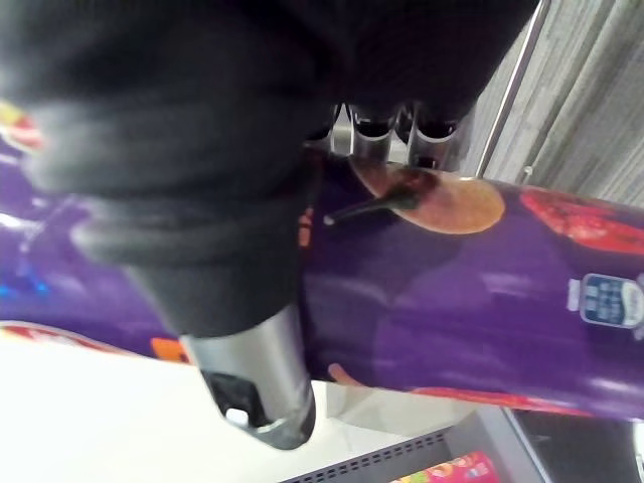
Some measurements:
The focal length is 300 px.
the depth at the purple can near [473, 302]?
roughly 0.083 meters
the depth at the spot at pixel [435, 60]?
roughly 0.064 meters
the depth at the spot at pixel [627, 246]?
roughly 0.088 meters
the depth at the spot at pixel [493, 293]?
roughly 0.084 meters
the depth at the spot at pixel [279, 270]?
roughly 0.067 meters
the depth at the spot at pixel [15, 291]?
roughly 0.082 meters
